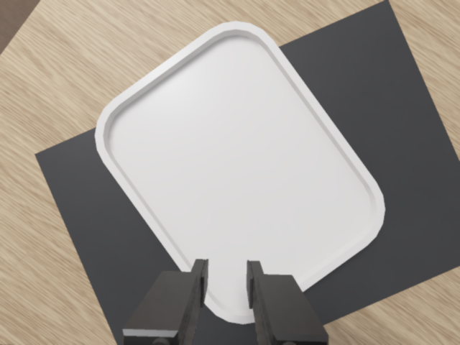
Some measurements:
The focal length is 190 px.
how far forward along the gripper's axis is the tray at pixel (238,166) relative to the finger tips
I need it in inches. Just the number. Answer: 2.9
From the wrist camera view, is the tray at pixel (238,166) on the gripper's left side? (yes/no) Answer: no
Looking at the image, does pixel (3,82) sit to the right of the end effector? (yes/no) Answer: no
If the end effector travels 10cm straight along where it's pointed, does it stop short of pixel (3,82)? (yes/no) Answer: no
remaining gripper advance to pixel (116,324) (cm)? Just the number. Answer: 7.6
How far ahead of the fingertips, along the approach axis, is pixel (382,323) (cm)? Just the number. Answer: 7.8
